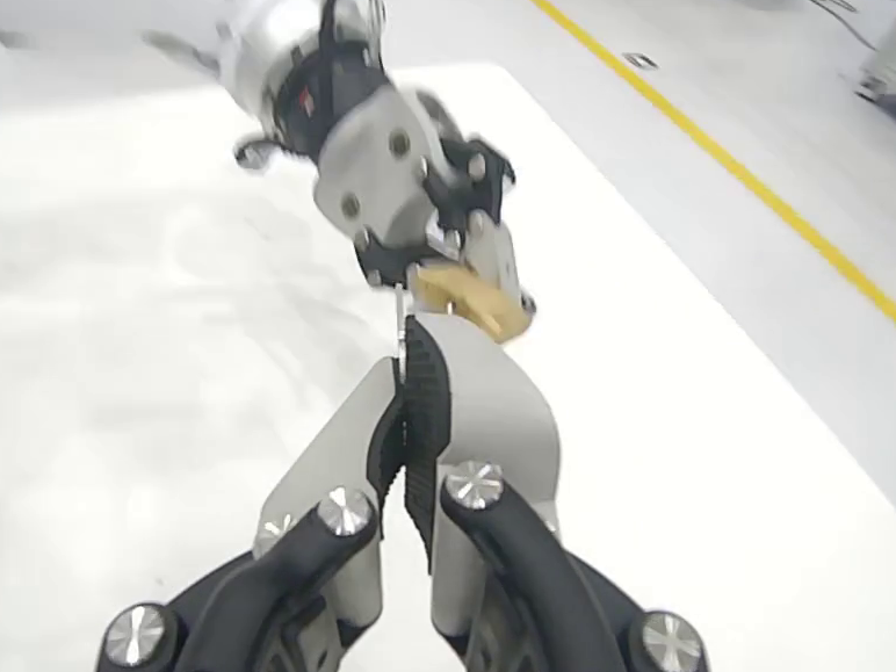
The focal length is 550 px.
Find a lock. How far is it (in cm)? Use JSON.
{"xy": [475, 298], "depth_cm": 23.7}
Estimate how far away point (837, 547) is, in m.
0.342
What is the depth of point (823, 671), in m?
0.294
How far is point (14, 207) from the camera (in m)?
0.452
